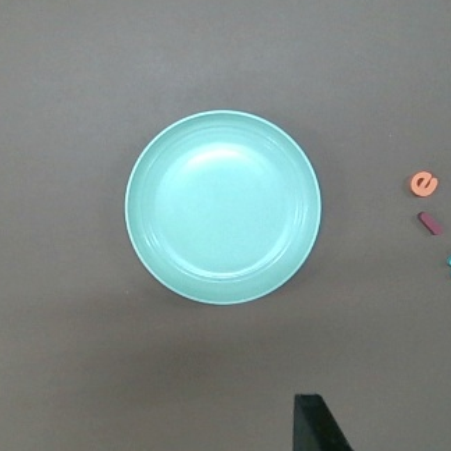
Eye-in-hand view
### the move, not forward, that aims the claw at the round pale green plate at (223, 195) (inches)?
right: 2.6, up: 1.3

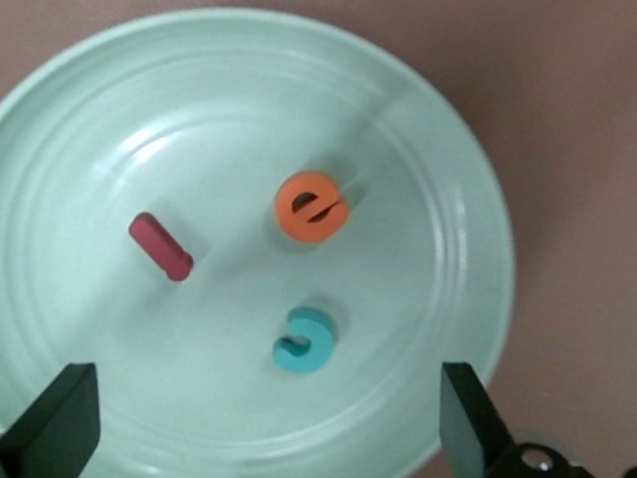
### the move, not forward, that aims the claw at the round pale green plate at (178, 115) (inches)?
left: 1.4, up: 2.9

